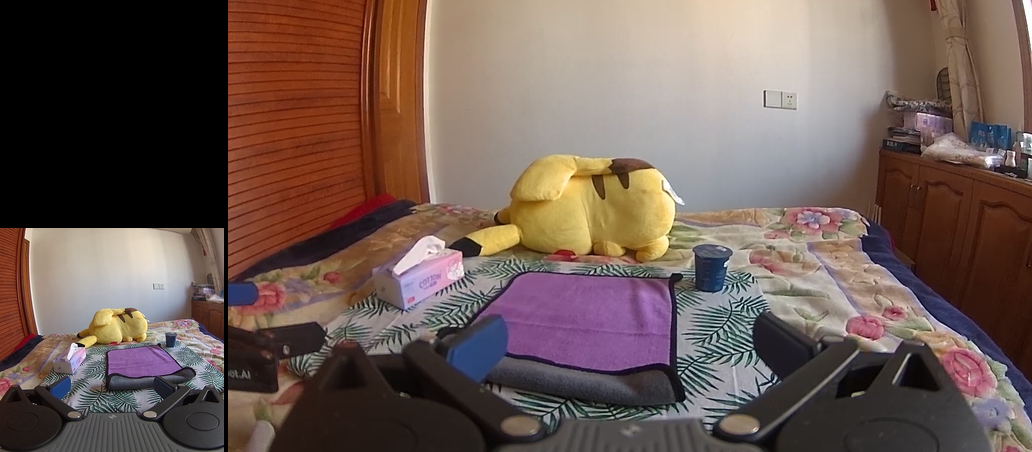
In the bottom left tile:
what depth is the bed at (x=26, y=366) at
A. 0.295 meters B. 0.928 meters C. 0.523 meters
C
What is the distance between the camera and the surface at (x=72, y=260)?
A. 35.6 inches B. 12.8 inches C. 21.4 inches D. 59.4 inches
D
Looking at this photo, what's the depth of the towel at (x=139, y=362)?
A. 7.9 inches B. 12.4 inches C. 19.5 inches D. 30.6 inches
C
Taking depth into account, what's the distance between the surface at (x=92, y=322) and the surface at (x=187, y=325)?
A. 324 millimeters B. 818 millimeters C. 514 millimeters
B
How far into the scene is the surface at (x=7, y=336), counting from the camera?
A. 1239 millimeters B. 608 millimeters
B
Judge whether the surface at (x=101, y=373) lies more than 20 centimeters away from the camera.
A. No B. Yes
B
